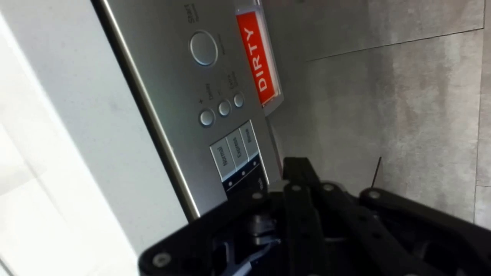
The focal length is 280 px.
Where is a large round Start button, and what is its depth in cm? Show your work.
Location: (203, 48)
Edge pixels: (198, 31), (209, 65)
Size in the image = sqrt((209 - 198)^2 + (65 - 31)^2) = 36 px
Real size ≈ 2.2 cm
Depth = focal length * real size / size in the image = 280 * 2.2 / 36 = 17.1 cm
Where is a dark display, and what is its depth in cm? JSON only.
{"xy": [249, 178], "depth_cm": 22.2}
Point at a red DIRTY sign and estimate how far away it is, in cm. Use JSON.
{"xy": [258, 58], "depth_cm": 24.5}
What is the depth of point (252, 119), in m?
0.220
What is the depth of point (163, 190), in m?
0.167
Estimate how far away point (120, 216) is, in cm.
14.4
